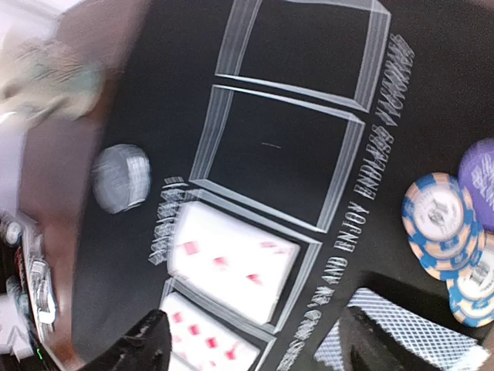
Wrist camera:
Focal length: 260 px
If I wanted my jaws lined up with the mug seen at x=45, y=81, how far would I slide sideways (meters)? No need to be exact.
left by 0.22 meters
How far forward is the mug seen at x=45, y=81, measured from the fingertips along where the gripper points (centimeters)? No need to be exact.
17 centimeters
